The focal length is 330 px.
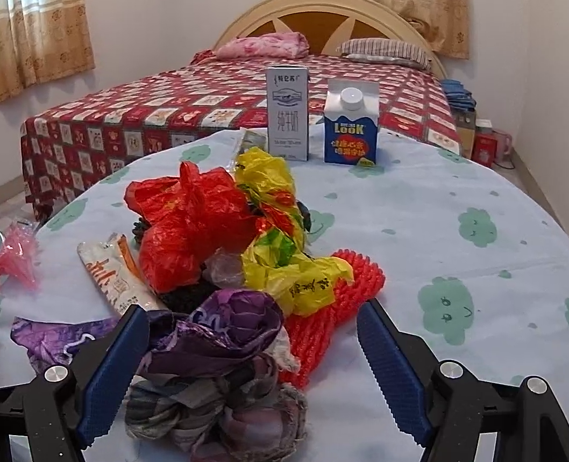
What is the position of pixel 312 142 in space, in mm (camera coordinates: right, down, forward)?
(45, -138, 507)

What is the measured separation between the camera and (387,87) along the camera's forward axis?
3.472 feet

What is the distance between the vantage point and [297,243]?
0.193 meters

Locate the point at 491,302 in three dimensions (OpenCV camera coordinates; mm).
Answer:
(160, 55, 215)

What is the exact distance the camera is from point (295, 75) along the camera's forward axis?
0.393 metres

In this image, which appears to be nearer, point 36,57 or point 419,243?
point 419,243

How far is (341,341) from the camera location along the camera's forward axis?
0.201 m

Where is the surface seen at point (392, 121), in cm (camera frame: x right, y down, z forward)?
(23.2, -22.8, 64.8)

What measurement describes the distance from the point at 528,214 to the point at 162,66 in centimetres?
323.6

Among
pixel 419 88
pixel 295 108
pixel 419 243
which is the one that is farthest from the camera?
pixel 419 88

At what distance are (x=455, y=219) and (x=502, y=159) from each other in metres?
2.375

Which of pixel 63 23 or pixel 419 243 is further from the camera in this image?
pixel 63 23

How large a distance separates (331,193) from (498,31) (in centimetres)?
247.6

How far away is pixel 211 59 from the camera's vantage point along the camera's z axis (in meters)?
2.191

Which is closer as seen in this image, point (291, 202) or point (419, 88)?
point (291, 202)

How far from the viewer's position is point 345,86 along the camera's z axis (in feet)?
1.334

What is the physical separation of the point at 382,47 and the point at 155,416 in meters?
2.297

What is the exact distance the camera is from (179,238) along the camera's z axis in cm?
19.3

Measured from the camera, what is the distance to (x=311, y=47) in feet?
7.635

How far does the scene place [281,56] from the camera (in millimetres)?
2034

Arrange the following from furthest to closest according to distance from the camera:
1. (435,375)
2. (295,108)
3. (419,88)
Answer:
(419,88) > (295,108) > (435,375)

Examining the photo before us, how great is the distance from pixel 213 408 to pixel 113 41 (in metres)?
2.964

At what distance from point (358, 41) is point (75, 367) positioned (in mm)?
2384
